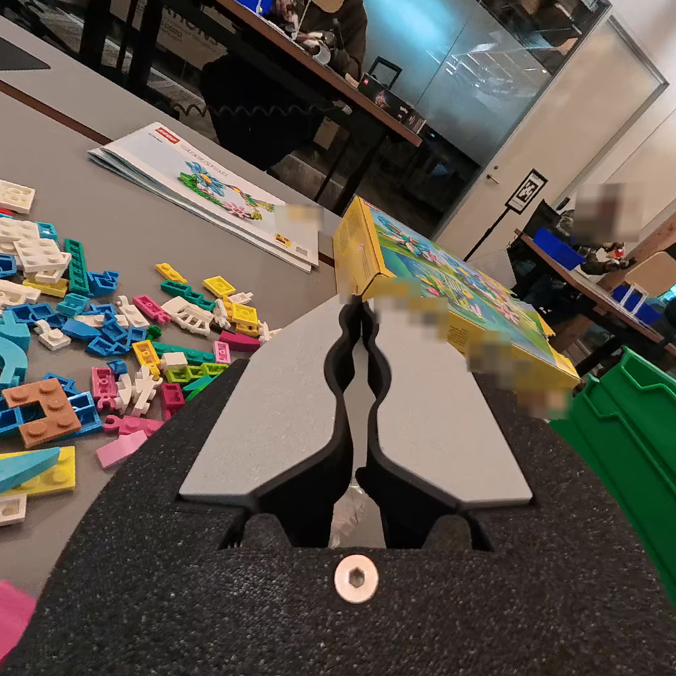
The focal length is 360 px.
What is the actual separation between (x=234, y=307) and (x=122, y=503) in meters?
0.185

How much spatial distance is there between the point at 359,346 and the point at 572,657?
26.4 centimetres

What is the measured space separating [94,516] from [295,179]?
3324 mm

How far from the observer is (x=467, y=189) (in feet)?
12.080

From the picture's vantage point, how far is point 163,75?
10.403 ft

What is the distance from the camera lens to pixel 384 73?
87.13 inches

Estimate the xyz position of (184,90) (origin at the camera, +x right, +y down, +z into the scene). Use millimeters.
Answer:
(-1324, -2170, 3202)

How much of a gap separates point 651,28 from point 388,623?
4.738 meters

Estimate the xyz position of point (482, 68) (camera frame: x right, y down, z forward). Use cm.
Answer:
(130.7, -242.7, 310.1)

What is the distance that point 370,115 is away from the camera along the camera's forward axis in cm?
141.3

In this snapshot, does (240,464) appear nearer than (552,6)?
Yes

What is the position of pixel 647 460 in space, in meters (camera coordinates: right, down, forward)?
(0.158, 0.062, 0.176)

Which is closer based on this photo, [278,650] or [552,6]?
[278,650]

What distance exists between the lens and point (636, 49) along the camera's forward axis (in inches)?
115.89

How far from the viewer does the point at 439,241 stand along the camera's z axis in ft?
13.360

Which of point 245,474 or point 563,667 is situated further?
point 245,474

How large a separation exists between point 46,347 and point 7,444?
0.158 ft

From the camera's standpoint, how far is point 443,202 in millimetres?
3862

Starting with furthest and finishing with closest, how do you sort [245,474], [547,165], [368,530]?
1. [547,165]
2. [368,530]
3. [245,474]

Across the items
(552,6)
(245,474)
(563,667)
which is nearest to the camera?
(563,667)

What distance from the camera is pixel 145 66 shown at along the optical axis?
1.580 meters

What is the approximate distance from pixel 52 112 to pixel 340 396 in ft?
1.280

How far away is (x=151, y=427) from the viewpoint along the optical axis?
0.529 ft
